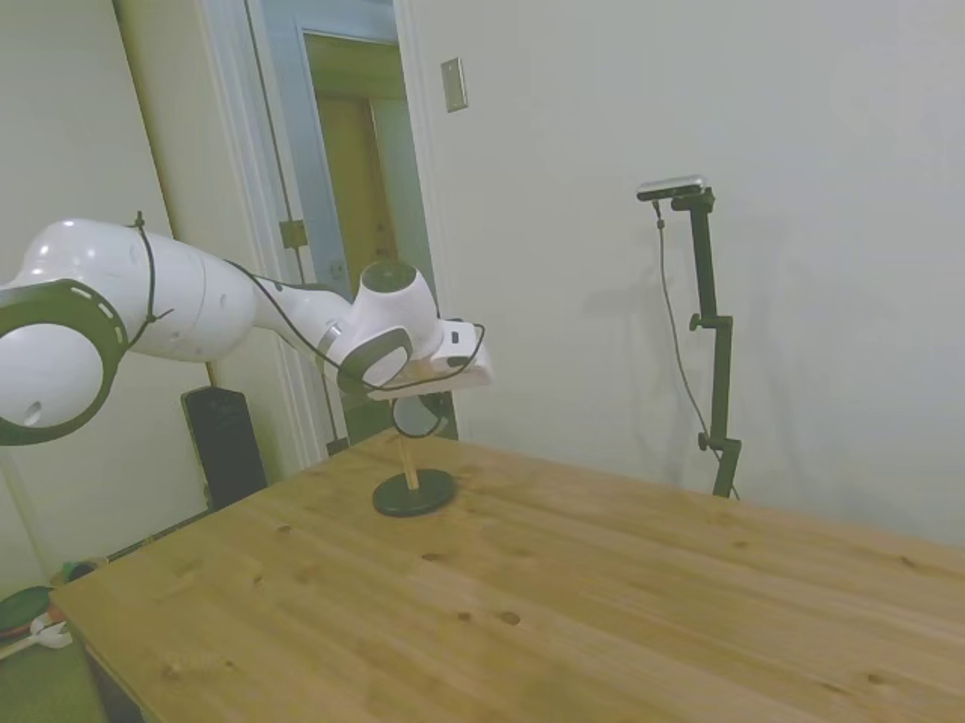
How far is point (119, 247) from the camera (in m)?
0.475
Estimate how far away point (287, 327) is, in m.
0.773
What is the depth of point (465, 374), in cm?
90.0
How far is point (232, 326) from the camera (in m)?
0.560
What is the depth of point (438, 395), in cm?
95.2
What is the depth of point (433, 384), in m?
0.916
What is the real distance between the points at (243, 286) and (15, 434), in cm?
23.8
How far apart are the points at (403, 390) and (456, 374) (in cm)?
9.1
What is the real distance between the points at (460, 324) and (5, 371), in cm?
57.4
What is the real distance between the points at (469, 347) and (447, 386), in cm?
10.2
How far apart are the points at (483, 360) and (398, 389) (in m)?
0.147
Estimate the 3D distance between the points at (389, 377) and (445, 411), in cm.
24.2
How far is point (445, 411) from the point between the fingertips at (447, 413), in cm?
2.6
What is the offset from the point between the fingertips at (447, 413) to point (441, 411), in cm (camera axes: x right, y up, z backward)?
-0.9, 0.5, 2.7
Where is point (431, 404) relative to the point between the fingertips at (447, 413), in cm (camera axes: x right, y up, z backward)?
-2.2, 1.9, 4.7
